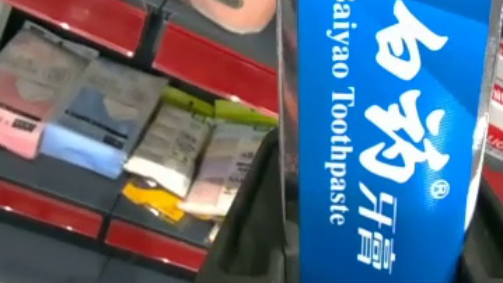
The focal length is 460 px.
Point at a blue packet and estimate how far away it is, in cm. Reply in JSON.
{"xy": [91, 133], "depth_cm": 69.5}
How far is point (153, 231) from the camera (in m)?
0.71
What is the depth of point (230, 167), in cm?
74.5
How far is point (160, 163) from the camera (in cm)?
71.7
